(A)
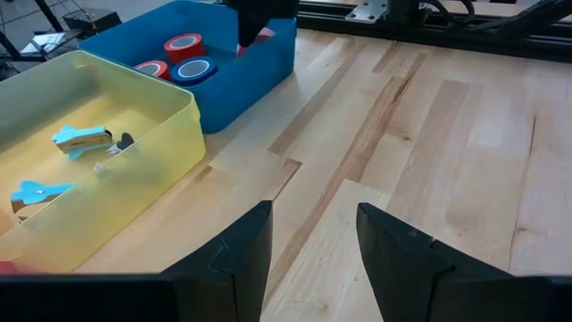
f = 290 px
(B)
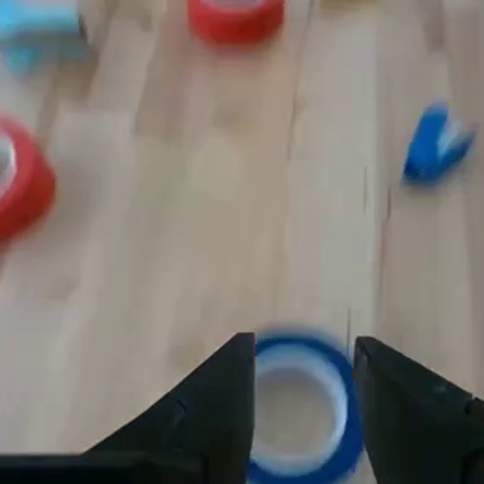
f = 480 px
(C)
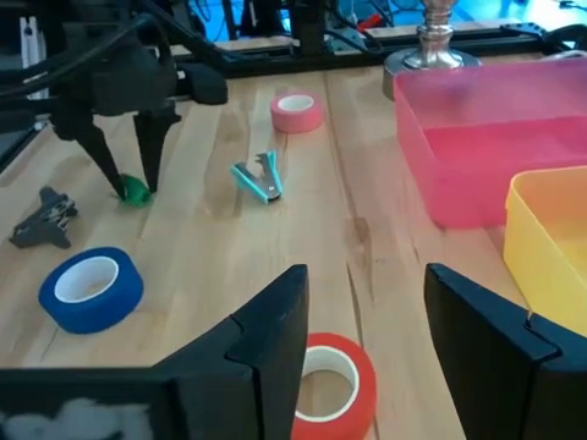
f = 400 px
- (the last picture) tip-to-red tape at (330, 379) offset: Left: 15 mm, then down: 120 mm, then forward: 96 mm.
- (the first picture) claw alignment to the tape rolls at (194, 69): Left: 140 mm, then up: 42 mm.
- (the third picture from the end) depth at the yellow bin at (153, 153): 247 mm.
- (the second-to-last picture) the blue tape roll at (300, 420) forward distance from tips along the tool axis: 68 mm.
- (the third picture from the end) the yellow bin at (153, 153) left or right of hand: Left.
